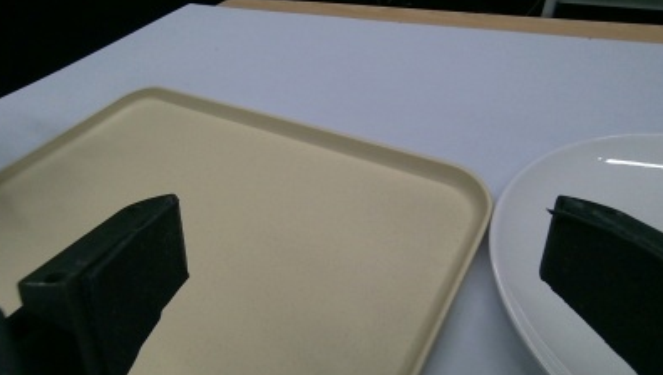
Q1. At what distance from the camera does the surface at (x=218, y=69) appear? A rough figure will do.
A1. I'd estimate 43 centimeters.

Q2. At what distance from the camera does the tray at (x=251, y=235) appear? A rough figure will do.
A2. I'd estimate 24 centimeters.

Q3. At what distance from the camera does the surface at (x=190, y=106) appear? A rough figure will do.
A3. I'd estimate 36 centimeters.

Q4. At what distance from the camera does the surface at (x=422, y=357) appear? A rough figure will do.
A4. I'd estimate 16 centimeters.

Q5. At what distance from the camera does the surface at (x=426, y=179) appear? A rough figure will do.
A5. I'd estimate 24 centimeters.

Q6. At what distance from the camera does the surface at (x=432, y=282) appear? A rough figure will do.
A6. I'd estimate 19 centimeters.

